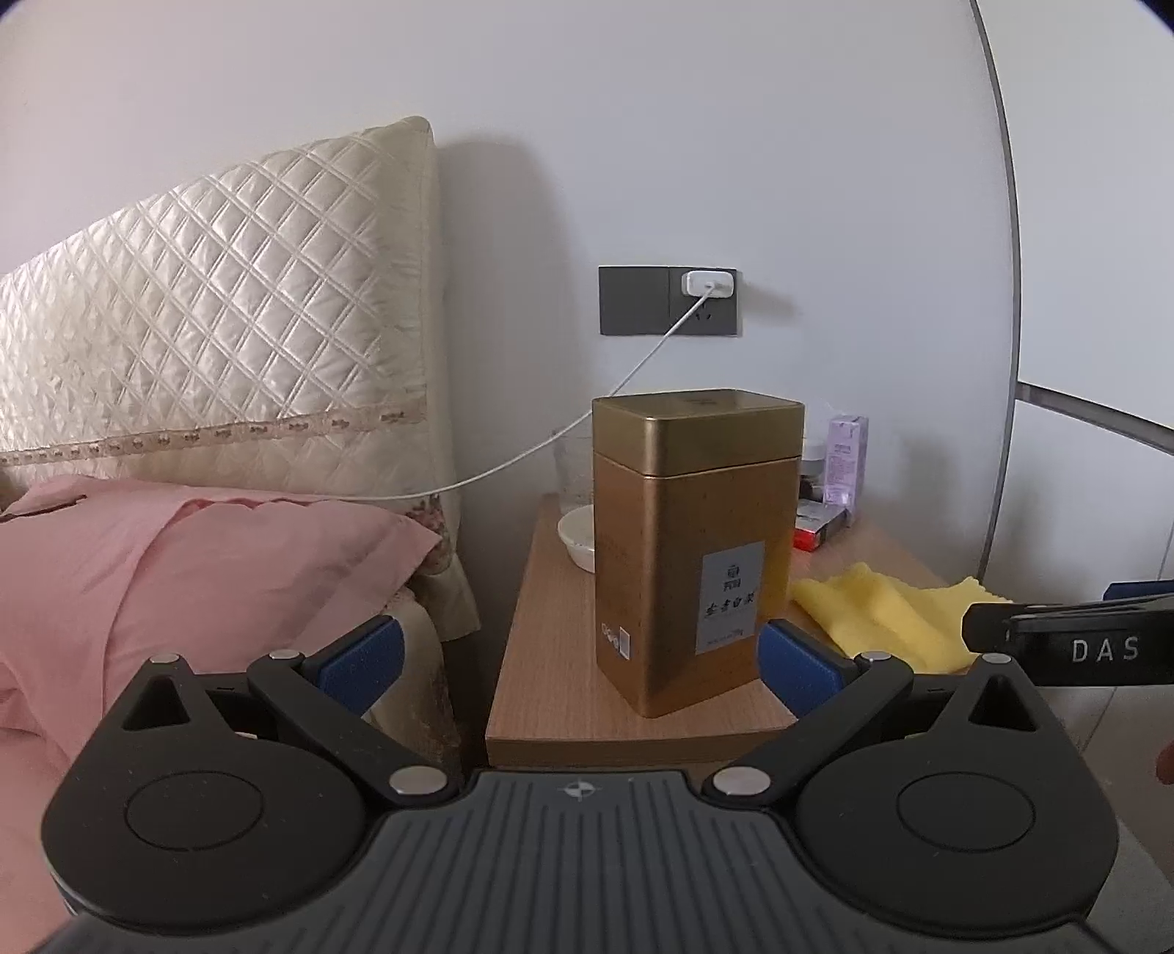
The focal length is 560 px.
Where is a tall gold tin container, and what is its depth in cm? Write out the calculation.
Location: (711, 601)
Edge pixels: (596, 554), (790, 551)
Size in pixels = sqrt((790 - 596)^2 + (554 - 551)^2) = 194 px
Physical size ≈ 12.3 cm
Distance from the camera = focal length * physical size / size in pixels = 560 * 12.3 / 194 = 35.5 cm
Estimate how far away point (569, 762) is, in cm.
32.7
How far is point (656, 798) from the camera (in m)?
0.058
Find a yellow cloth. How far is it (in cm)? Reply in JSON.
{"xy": [866, 610], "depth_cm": 44.3}
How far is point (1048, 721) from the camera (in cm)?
6.1
